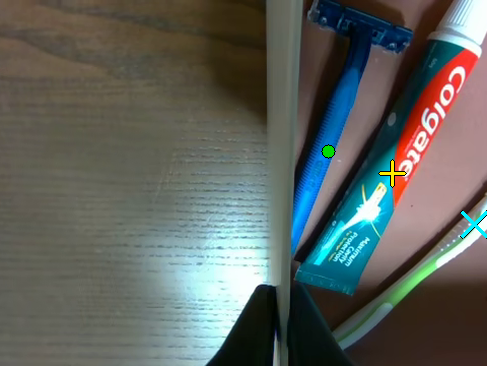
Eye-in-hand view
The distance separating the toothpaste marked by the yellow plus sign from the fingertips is 8.3 cm.
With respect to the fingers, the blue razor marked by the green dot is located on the right.
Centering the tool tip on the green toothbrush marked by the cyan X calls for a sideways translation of 10.4 cm right.
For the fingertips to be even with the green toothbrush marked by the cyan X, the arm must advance 7.3 cm.
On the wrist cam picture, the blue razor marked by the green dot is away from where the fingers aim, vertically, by 2.0 cm up.
